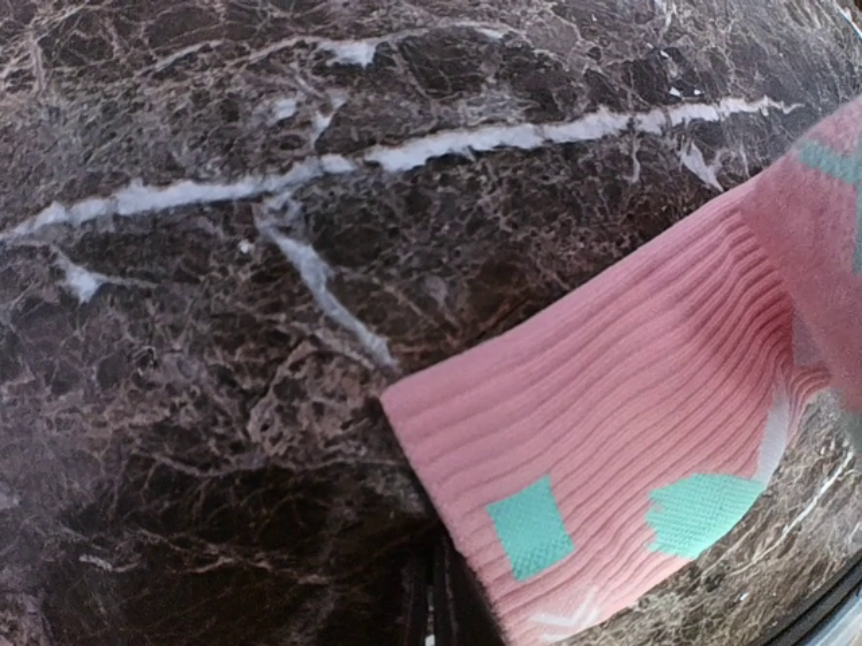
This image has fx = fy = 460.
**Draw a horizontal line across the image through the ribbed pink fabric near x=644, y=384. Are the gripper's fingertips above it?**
No.

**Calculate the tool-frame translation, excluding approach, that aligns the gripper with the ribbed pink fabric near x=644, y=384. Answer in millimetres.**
Right by 49 millimetres, up by 33 millimetres.

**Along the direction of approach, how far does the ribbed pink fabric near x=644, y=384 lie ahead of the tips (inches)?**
0.8 inches.

